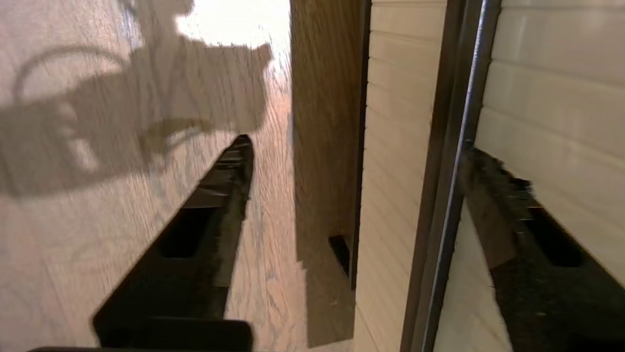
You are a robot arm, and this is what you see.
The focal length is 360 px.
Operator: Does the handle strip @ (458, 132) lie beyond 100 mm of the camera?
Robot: yes
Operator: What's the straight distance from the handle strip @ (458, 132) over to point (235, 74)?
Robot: 281 mm
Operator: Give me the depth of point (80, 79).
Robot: 359 mm
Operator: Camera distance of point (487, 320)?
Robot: 174 mm
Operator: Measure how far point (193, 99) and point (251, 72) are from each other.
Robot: 69 mm
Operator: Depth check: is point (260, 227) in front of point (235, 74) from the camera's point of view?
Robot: no
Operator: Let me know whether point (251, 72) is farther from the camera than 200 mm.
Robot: yes
